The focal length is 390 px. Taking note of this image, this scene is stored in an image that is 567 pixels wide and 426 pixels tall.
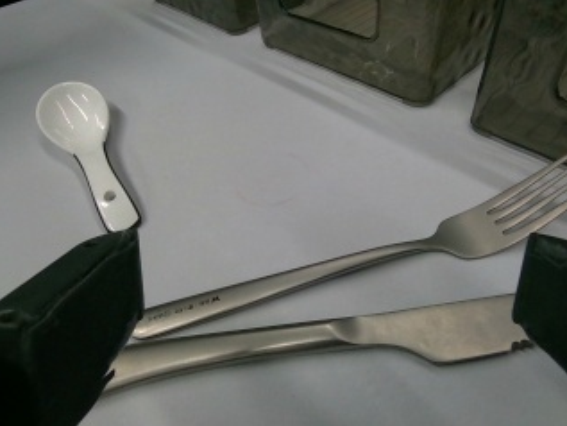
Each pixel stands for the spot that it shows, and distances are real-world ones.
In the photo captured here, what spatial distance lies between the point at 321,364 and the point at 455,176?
0.111 m

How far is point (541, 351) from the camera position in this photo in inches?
5.13

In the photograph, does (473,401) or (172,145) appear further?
(172,145)

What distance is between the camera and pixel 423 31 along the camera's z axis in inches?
7.82

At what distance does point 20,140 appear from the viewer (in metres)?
0.266

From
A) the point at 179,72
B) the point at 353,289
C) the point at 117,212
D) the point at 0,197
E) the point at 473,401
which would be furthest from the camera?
the point at 179,72

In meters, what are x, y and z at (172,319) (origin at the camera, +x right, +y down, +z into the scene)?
(-0.045, 0.043, 0.158)

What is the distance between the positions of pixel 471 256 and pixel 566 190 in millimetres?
56

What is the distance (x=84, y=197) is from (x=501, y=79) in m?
0.223

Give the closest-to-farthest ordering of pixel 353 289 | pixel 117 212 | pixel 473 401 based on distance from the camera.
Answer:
1. pixel 473 401
2. pixel 353 289
3. pixel 117 212

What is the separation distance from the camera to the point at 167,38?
33.7 centimetres

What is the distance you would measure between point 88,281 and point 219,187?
141 mm

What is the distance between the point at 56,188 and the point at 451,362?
0.725ft

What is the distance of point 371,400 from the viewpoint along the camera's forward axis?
129mm

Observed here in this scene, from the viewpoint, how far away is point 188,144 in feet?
0.771

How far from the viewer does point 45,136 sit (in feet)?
0.864

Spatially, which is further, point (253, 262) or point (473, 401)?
point (253, 262)

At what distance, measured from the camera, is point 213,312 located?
0.515 feet

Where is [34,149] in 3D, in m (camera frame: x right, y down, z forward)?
(-0.163, -0.042, 0.256)

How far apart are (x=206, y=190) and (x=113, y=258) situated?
0.435ft

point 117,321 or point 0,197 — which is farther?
point 0,197

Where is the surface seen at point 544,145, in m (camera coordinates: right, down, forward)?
(0.125, -0.032, 0.183)

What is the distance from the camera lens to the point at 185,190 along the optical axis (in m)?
0.209
